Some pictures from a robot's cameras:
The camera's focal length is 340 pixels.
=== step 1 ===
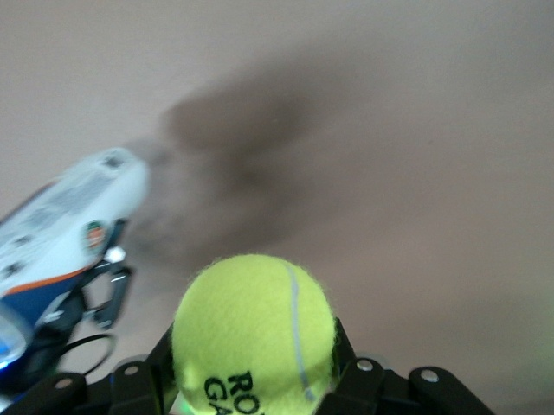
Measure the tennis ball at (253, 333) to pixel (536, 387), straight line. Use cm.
Around 67.6 cm

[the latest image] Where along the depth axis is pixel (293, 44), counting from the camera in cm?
Around 34.7 cm

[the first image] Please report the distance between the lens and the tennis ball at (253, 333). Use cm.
Around 10.4 cm

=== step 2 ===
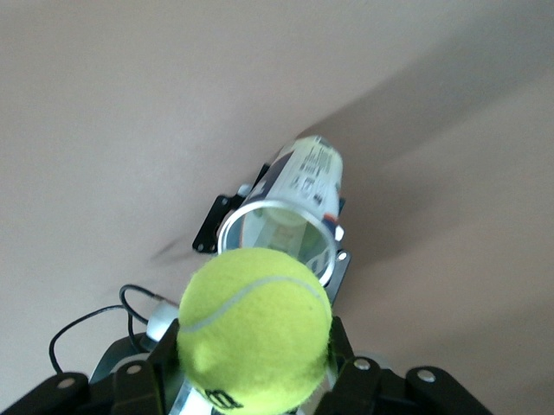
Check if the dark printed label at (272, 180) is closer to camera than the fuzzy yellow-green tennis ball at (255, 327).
No

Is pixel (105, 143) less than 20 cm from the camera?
No

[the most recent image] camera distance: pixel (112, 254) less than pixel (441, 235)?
No

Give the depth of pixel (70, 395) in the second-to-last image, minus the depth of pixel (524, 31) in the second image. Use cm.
-20.5 cm

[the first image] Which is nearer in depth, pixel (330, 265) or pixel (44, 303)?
Pixel (44, 303)

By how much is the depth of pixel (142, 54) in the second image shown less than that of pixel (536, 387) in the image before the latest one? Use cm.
18.3 cm

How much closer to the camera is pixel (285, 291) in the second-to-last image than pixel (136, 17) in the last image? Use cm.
24.0 cm

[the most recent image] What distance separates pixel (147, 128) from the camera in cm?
Around 40.6 cm

